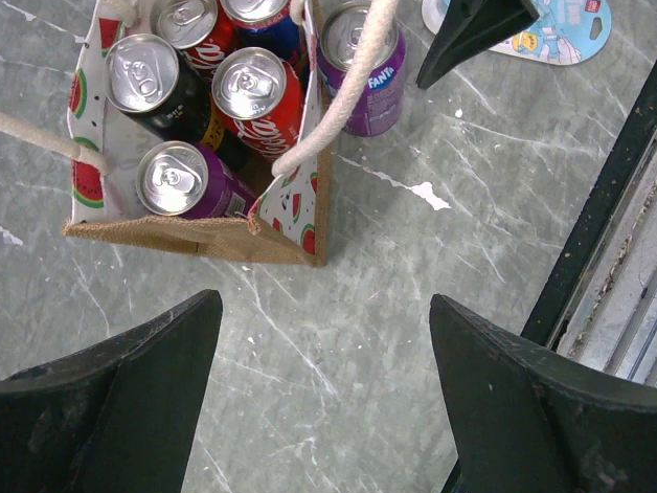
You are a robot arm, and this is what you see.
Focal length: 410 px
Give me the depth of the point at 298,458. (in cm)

Roughly 36.6 centimetres

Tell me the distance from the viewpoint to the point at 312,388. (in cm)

Roughly 37.1 centimetres

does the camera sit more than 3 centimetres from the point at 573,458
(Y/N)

Y

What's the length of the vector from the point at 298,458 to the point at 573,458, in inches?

Roughly 13.6 inches

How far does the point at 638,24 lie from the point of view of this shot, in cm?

Roughly 36.6 centimetres

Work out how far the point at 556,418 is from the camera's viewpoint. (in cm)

Roughly 7.1 centimetres

